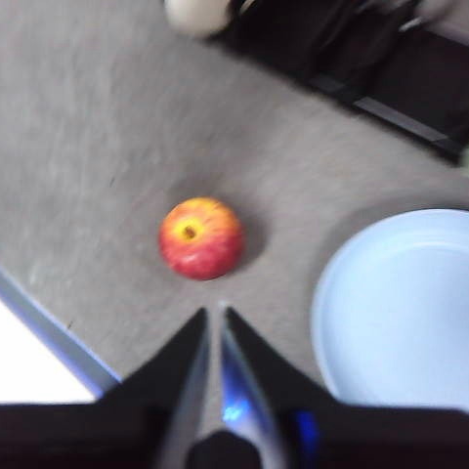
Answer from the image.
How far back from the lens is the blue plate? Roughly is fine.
About 0.36 m.
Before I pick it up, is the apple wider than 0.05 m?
Yes.
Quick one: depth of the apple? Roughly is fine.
About 0.37 m.
